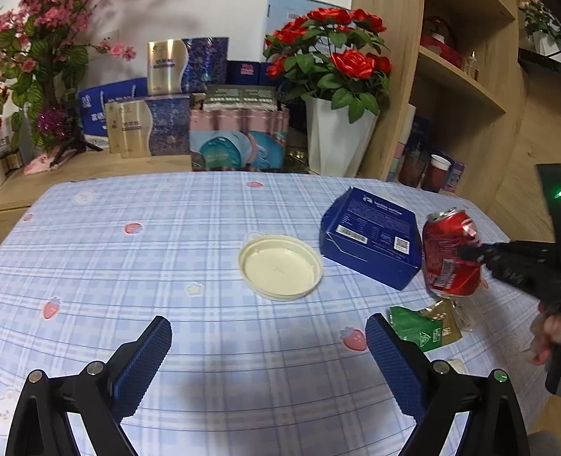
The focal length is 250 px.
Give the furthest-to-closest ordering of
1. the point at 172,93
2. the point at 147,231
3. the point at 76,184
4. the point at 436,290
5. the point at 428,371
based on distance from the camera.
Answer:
the point at 172,93 > the point at 76,184 > the point at 147,231 > the point at 436,290 > the point at 428,371

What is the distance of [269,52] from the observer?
51.6cm

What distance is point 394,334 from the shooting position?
0.288ft

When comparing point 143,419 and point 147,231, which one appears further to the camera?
point 147,231

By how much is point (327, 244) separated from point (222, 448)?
0.24m

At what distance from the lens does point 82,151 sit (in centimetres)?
61.8

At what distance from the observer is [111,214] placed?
0.32 m

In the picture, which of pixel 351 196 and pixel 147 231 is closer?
pixel 147 231

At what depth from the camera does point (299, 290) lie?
252mm

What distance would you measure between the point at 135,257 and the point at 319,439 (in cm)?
26.7

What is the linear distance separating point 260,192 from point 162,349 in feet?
1.13

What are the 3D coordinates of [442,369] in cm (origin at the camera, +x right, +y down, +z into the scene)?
(5.8, 4.7, 6.1)

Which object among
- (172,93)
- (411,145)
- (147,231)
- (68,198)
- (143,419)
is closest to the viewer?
(143,419)

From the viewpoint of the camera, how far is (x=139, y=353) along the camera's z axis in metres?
0.07

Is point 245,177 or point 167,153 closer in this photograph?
point 245,177

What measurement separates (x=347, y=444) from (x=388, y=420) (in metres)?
0.04

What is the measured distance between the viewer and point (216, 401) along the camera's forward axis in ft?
0.48

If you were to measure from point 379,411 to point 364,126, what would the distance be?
1.680 feet

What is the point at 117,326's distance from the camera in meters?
0.18

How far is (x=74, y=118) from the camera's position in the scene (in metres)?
0.53

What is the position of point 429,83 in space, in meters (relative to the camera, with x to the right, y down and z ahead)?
(0.581, -0.569, 0.704)

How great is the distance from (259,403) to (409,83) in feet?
1.96

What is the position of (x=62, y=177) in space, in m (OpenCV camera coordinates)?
(-0.606, -0.159, 0.474)
